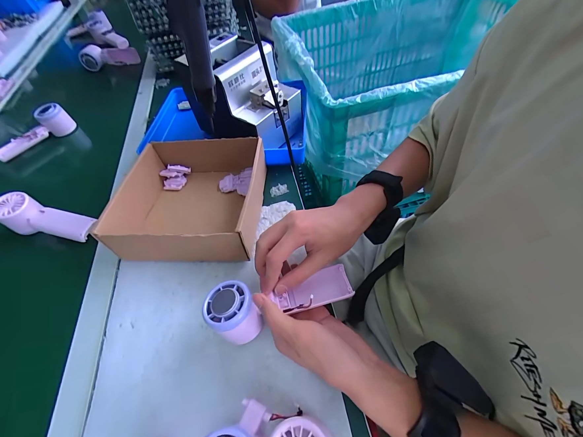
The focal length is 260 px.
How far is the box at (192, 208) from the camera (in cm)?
41.6
